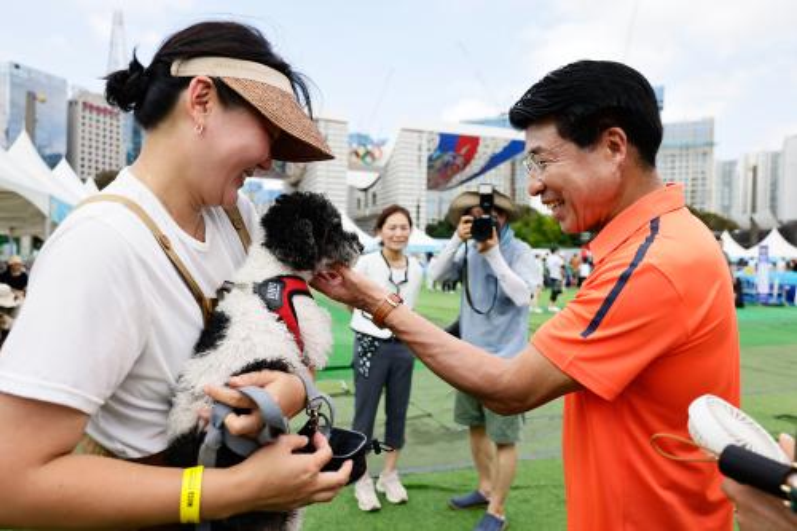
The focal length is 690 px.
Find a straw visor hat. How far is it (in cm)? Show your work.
Position in the image: (265, 102)
Edges: (177, 59), (333, 157)
Apparent size = √((333 − 177)² + (157 − 59)²) = 184 px
True size ≈ 26.3 cm
Depth = focal length × true size ÷ apparent size = 690 × 26.3 ÷ 184 = 98.6 cm
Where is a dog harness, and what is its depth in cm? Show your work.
Position in the image: (284, 300)
Edges: (274, 276), (303, 351)
Apparent size = √((303 − 274)² + (351 − 276)²) = 80 px
True size ≈ 13.0 cm
Depth = focal length × true size ÷ apparent size = 690 × 13.0 ÷ 80 = 112.1 cm
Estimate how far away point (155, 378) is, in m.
0.904
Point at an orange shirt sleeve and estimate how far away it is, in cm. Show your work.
Position in the image: (614, 329)
Edges: (555, 364), (675, 289)
Apparent size = √((675 − 555)² + (364 − 289)²) = 142 px
True size ≈ 20.9 cm
Depth = focal length × true size ÷ apparent size = 690 × 20.9 ÷ 142 = 101.6 cm
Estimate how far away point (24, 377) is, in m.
0.745
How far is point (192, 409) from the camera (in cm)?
91.2
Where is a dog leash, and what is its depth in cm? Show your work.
Position in the image: (268, 421)
Edges: (200, 447), (330, 399)
Apparent size = √((330 − 200)² + (447 − 399)²) = 139 px
True size ≈ 17.6 cm
Depth = focal length × true size ÷ apparent size = 690 × 17.6 ÷ 139 = 87.4 cm
